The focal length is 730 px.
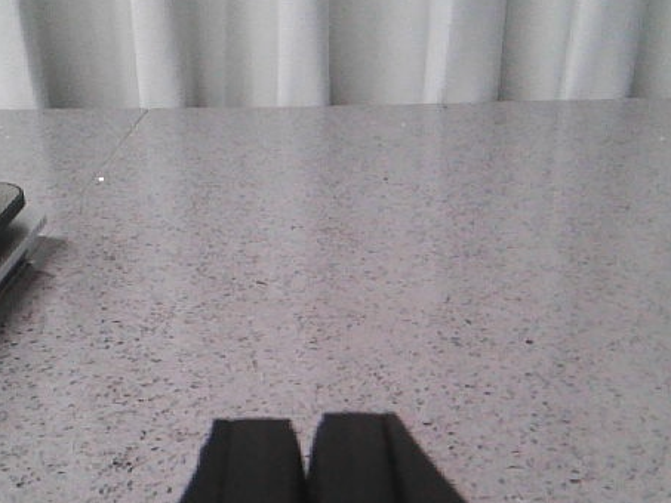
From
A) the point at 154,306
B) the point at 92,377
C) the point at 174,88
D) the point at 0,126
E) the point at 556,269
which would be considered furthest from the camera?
the point at 174,88

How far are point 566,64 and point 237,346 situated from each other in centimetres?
51.0

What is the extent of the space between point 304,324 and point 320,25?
0.414 m

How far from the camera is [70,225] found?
420 millimetres

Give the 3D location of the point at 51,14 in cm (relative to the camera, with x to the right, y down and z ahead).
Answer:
(-25.5, -21.3, 64.9)

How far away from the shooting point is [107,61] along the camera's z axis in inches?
26.36

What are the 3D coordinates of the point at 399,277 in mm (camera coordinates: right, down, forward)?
(31, 13, 362)

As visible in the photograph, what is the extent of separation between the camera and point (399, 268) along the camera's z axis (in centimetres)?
37.1

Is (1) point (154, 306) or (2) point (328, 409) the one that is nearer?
(2) point (328, 409)

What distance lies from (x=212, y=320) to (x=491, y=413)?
0.418ft

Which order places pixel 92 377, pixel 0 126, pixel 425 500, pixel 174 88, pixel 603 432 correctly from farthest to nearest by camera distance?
1. pixel 174 88
2. pixel 0 126
3. pixel 92 377
4. pixel 603 432
5. pixel 425 500

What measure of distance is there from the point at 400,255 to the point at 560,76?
397 millimetres

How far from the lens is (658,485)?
233 mm

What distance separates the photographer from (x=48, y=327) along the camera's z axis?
1.032 feet

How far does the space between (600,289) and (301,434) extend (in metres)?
0.175

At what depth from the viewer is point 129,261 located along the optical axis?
1.236ft

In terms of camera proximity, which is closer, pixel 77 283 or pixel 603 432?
pixel 603 432

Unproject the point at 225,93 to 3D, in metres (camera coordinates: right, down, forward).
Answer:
(-0.104, -0.149, 0.688)

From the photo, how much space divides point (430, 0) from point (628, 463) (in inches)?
20.39

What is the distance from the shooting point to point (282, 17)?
0.652 meters

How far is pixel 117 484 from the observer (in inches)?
8.97

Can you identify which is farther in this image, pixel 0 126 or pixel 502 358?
pixel 0 126

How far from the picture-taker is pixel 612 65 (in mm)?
690
